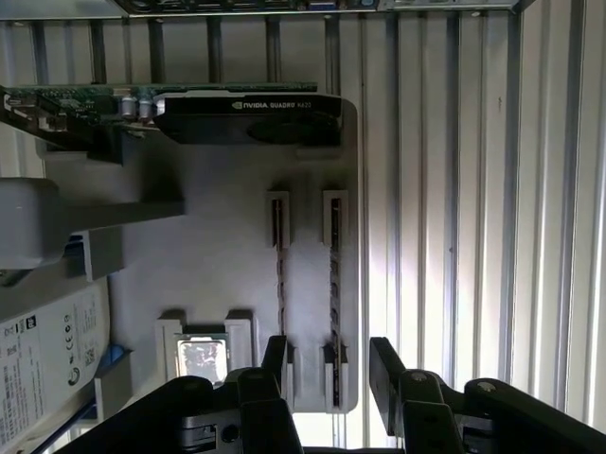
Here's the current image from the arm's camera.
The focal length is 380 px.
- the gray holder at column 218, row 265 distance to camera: 25.4cm
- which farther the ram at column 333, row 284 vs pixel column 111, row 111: the ram at column 333, row 284
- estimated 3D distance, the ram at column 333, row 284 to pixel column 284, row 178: 7.8cm
